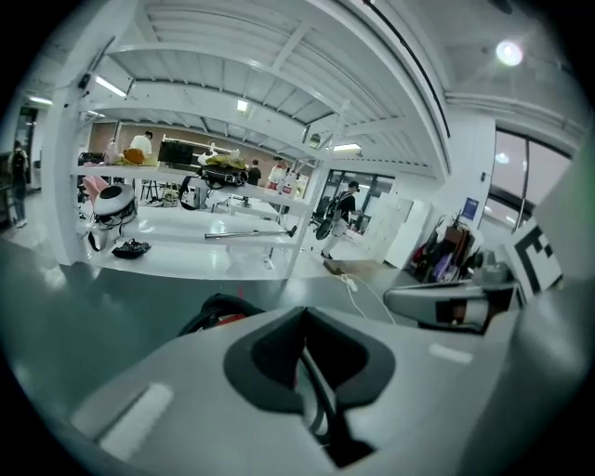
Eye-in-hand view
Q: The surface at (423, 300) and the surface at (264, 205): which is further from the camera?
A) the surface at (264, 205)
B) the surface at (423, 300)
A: A) the surface at (264, 205)
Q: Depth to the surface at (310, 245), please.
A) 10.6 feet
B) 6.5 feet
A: A) 10.6 feet
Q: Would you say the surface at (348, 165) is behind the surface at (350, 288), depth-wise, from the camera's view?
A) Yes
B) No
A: A) Yes
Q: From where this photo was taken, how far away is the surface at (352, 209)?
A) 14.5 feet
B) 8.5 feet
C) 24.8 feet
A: B) 8.5 feet
